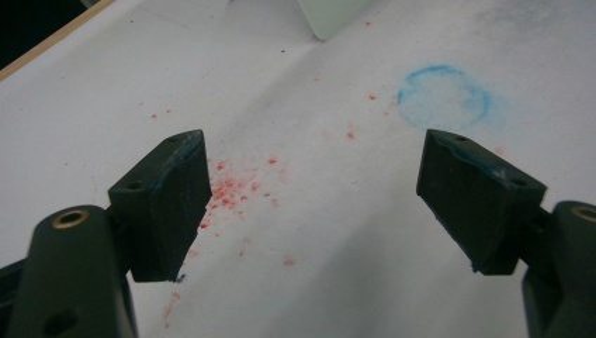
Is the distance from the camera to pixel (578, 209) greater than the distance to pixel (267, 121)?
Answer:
nope
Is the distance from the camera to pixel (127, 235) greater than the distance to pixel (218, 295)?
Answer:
nope
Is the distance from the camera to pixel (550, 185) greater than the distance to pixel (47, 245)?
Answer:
yep
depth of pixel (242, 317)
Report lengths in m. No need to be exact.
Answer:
0.14 metres
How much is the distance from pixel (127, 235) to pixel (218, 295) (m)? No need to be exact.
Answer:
0.08 metres
